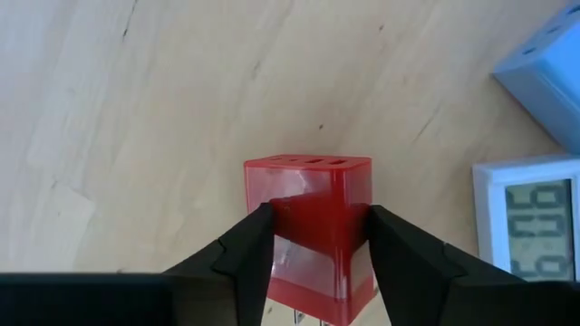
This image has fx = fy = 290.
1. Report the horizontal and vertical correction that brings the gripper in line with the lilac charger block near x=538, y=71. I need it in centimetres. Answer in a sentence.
Aligning the claw with the lilac charger block near x=538, y=71 in the gripper's frame takes 6.8 cm to the right and 5.2 cm up.
